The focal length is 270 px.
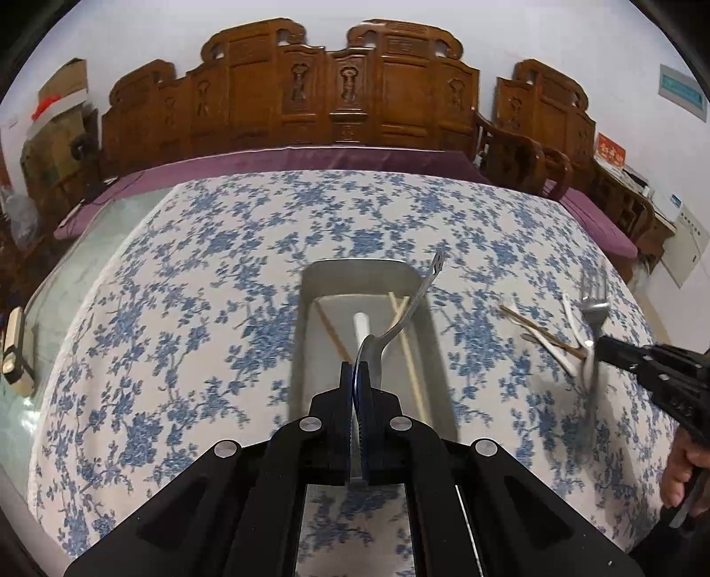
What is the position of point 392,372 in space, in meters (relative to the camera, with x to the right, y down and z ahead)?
(0.037, 0.068, 0.259)

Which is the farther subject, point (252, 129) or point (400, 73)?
point (252, 129)

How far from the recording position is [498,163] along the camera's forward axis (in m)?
0.827

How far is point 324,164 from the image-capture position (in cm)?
88.8

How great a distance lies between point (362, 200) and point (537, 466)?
487 millimetres

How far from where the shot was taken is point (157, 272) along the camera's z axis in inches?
13.52

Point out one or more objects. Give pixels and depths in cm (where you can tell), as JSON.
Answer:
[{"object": "metal spoon", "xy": [377, 345]}, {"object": "floral tablecloth", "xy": [177, 311], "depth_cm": 29.8}, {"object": "steel tray", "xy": [306, 337], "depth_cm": 28.1}]

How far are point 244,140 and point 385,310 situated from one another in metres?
1.188

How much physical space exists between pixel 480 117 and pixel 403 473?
51.23 inches

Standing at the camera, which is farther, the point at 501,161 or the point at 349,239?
the point at 501,161

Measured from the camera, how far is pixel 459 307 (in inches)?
12.56

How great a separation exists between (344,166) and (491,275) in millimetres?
717

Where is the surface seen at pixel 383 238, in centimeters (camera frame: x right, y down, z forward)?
(4.3, -9.7, 40.6)

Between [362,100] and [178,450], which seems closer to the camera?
[178,450]

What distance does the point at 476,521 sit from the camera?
2.01 inches

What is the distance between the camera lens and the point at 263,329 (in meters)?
0.287

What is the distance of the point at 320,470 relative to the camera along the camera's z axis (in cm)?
6.8

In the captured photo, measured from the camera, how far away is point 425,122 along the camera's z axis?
3.286ft
